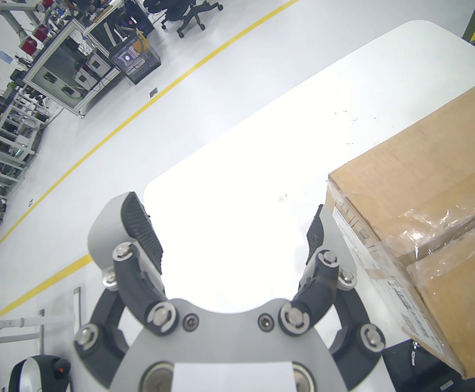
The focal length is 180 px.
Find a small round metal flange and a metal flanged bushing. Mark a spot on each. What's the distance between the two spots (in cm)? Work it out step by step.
Small round metal flange: at (372, 339), depth: about 6.3 cm
Metal flanged bushing: at (294, 322), depth: about 5.8 cm
Offset in the image plane: about 3.6 cm
Depth offset = 6.3 - 5.8 = 0.5 cm
Straight-line distance = sqrt(offset in the image plane^2 + depth offset^2) = sqrt(3.6^2 + 0.5^2) = 3.6 cm
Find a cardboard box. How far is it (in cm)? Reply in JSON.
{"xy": [403, 199], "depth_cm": 17.9}
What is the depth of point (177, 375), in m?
0.047
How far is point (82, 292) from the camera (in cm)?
149.6
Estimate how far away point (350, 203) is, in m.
0.205
